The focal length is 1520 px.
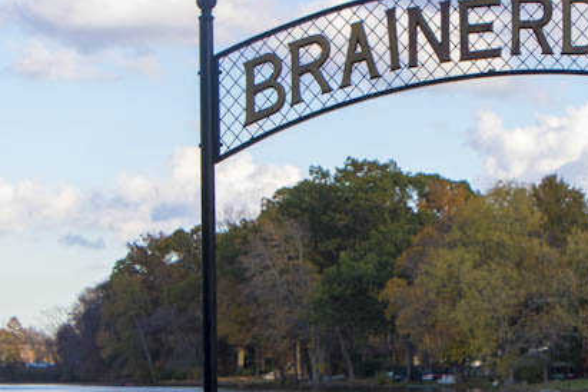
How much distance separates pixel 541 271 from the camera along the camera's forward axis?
7116 centimetres

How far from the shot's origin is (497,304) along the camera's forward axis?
234ft

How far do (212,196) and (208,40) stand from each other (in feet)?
2.00

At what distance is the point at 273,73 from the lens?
19.8 feet

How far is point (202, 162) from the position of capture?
5.88 metres

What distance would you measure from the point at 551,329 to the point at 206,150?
218 ft

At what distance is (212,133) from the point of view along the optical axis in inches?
233

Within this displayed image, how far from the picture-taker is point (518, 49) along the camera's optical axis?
5.86m

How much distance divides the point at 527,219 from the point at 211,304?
67.4 meters

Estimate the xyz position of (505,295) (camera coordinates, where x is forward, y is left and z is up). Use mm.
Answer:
(70867, -9947, -4670)

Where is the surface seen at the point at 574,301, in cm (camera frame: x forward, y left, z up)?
(7063, -1317, -494)

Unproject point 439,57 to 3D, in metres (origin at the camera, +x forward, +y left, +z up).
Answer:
(5.90, -0.57, 0.54)

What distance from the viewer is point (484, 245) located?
241 feet

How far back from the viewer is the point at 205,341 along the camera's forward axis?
19.3ft

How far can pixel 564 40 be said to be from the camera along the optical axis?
19.1 feet

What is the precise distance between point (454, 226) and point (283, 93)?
71079 millimetres
